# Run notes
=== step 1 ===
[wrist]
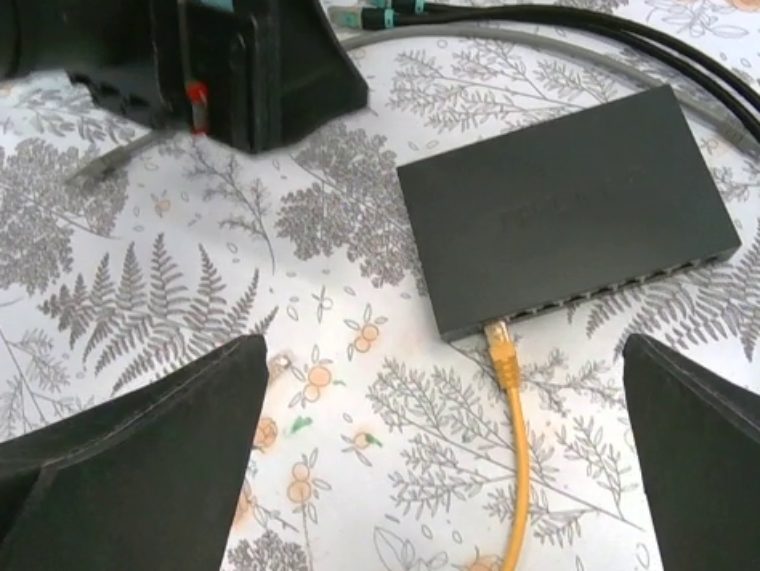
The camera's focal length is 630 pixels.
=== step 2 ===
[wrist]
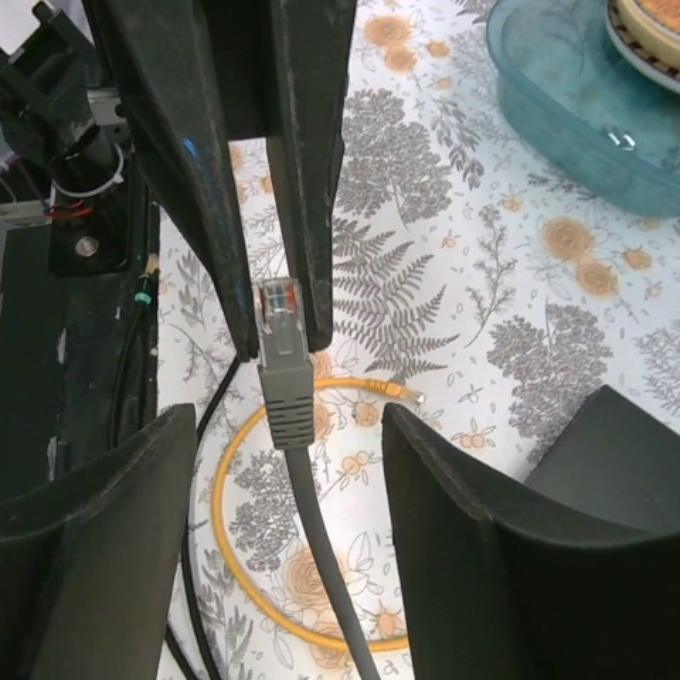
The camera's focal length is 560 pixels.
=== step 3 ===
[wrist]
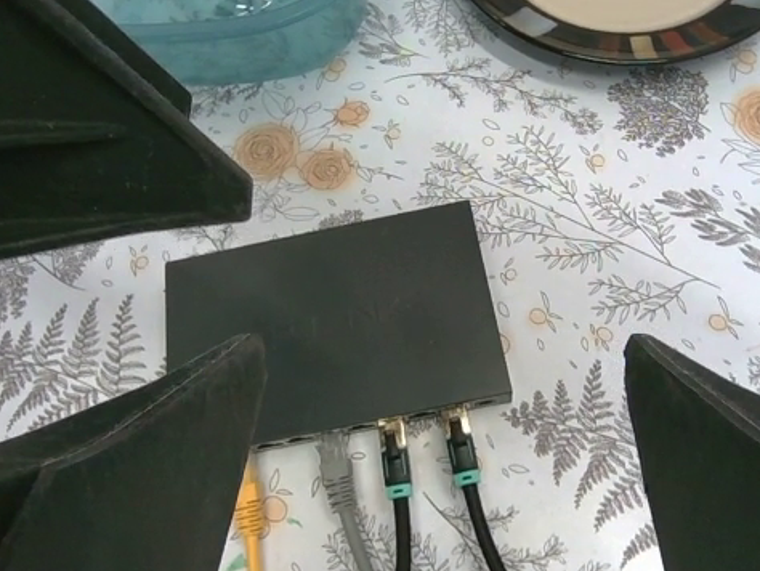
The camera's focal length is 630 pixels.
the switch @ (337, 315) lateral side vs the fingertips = left
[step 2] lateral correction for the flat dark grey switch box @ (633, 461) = right
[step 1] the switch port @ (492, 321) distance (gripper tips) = 18 centimeters
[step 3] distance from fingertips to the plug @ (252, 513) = 18 centimeters
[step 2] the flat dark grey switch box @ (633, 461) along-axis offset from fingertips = 9 centimeters
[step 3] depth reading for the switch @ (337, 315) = 30 centimeters
